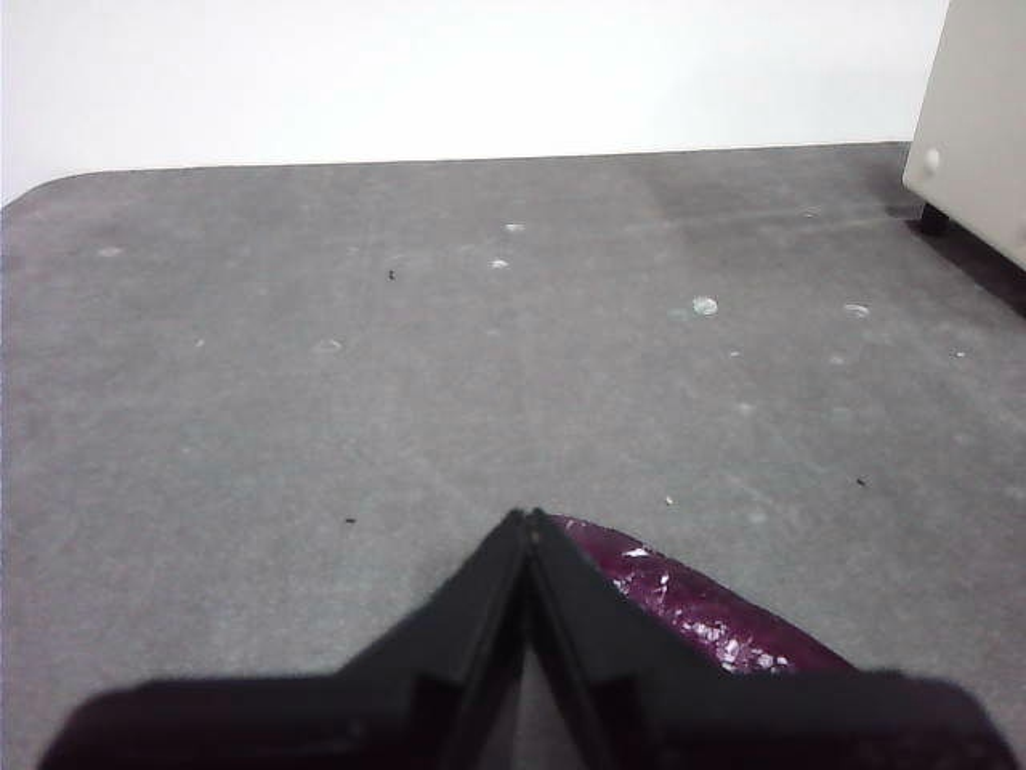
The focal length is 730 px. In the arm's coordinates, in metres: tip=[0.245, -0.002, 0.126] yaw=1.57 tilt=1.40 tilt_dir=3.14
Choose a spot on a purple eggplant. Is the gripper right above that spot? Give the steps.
Purple eggplant: pixel (688, 603)
Spot straight below the gripper: below the picture
Error right in the picture ≈ 0.046 m
Error up in the picture ≈ 0.060 m
Picture right, in the arm's axes = (cos(yaw), sin(yaw)) = (cos(1.57), sin(1.57)) = (0.001, 1.000)
Picture up, in the arm's axes = (-sin(yaw), cos(yaw)) = (-1.000, 0.001)
Move = error right * picture right + error up * picture up = 0.046 * (0.001, 1.000) + 0.060 * (-1.000, 0.001) = (-0.060, 0.046) m
Goal = tip + move = (0.245, -0.002) + (-0.060, 0.046) = (0.185, 0.044) m
Length of the move = sqrt((-0.060)^2 + 0.046^2) = 0.076 m
Lined up (within 0.02 m)? 0.076 >= 0.02, so no
